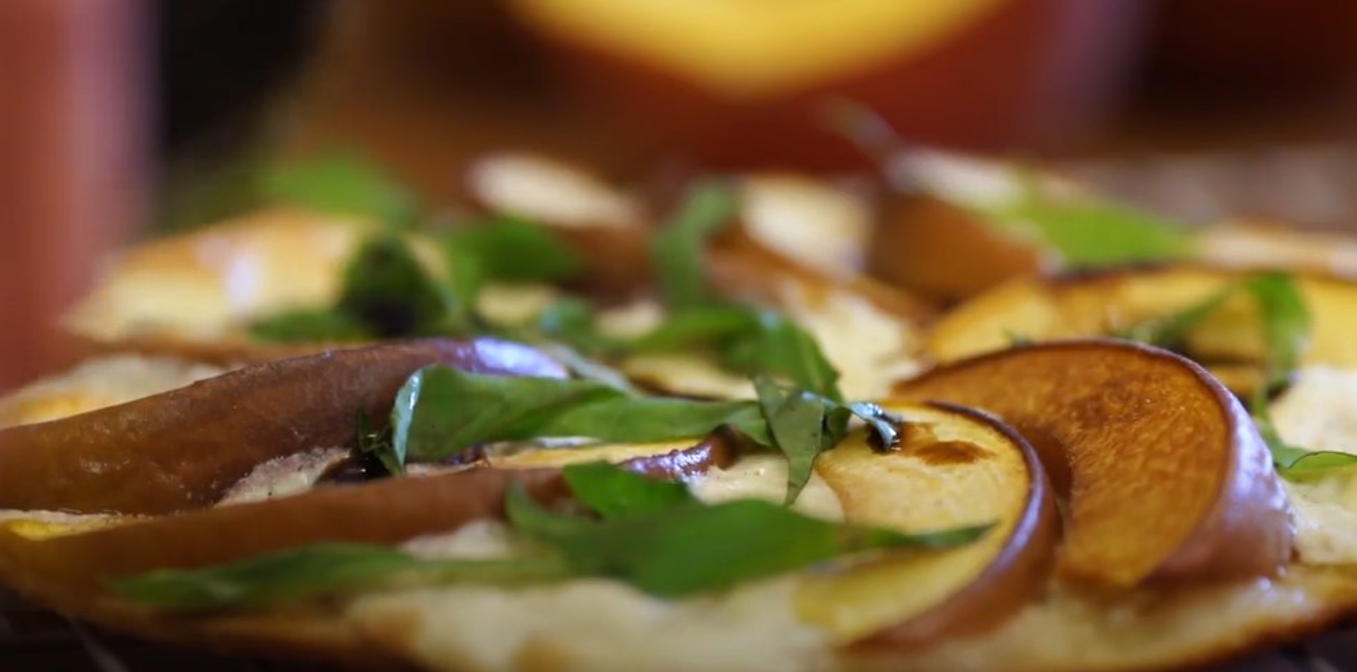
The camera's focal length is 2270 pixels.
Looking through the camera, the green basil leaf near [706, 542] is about 0.27 m away.
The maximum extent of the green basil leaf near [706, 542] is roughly 0.06 m.
